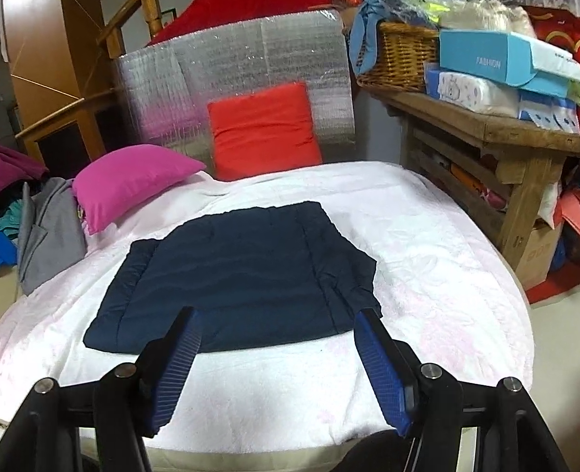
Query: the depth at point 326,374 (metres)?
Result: roughly 0.384 m
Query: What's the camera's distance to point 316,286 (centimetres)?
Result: roughly 44.2 cm
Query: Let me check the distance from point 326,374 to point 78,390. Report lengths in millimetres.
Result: roughly 372 mm
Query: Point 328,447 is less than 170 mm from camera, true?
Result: no
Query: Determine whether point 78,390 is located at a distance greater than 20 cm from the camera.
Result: no
